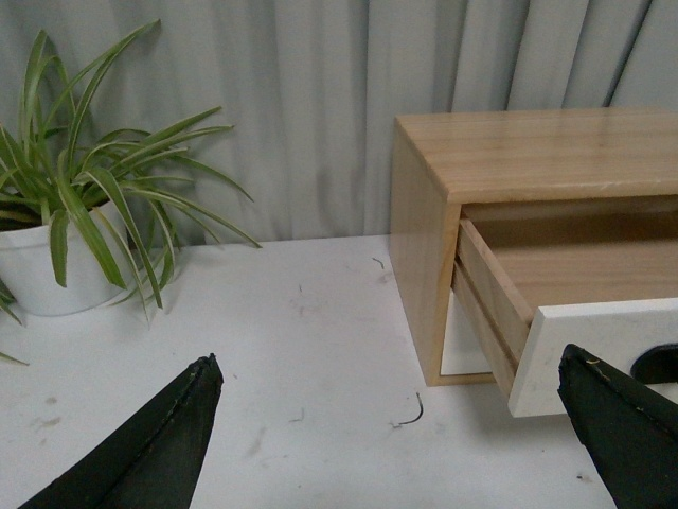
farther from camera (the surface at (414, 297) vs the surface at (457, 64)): The surface at (457, 64)
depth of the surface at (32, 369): 453 millimetres
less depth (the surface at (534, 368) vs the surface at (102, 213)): The surface at (534, 368)
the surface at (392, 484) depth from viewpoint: 335 millimetres
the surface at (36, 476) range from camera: 347 millimetres
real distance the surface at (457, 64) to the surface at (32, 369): 616 millimetres
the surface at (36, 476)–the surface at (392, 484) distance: 293 millimetres
